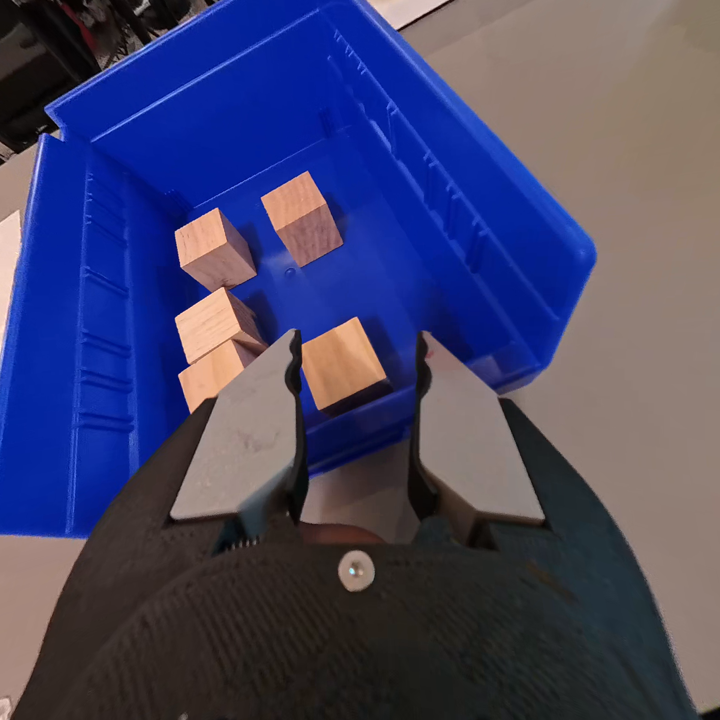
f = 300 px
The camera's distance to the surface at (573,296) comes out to 4 inches.
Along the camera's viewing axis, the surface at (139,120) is 9 inches out.
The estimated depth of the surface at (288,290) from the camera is 9 inches.
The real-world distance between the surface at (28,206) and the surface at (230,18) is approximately 7 inches.
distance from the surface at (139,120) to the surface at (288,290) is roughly 7 inches
